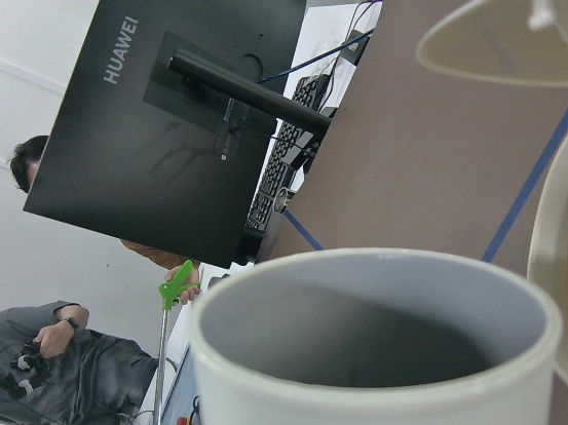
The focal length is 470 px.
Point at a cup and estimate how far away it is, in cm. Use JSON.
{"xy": [362, 370], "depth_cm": 15.5}
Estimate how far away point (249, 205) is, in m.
0.825
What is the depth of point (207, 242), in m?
0.791
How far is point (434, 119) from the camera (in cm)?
50.7
